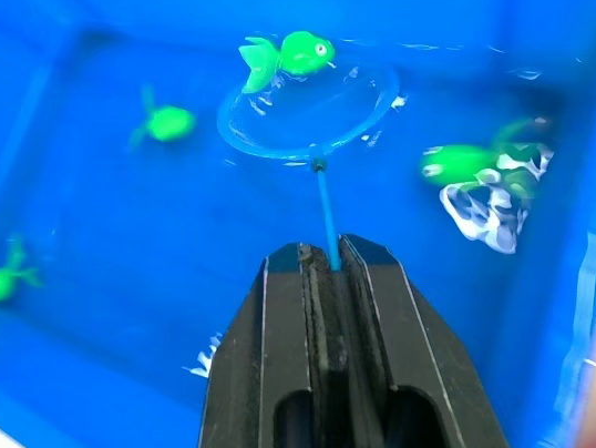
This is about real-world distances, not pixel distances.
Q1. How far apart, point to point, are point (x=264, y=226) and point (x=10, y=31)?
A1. 18.7 centimeters

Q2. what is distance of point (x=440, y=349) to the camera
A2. 6.0 centimeters

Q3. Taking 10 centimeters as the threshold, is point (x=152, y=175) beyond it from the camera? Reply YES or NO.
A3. YES

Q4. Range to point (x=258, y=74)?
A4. 19.4 centimeters

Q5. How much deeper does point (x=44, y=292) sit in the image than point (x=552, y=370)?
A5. 14.5 centimeters

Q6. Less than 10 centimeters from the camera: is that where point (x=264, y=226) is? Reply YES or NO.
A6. NO

